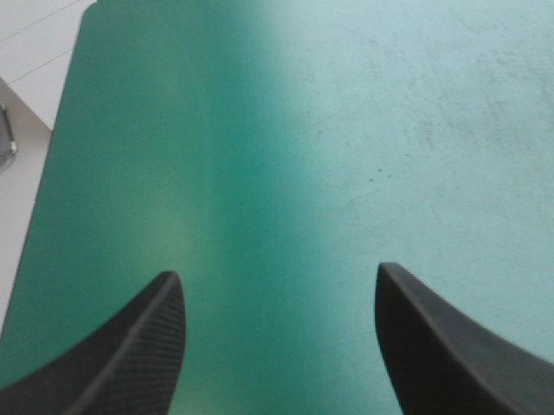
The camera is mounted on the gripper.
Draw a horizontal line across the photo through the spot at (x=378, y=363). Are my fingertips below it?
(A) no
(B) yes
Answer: A
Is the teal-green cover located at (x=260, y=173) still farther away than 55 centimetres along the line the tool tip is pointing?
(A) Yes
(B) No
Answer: B
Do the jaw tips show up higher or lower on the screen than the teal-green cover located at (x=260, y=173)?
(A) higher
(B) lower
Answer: B
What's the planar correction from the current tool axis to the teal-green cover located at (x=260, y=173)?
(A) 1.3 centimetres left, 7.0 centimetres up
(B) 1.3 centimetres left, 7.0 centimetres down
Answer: B
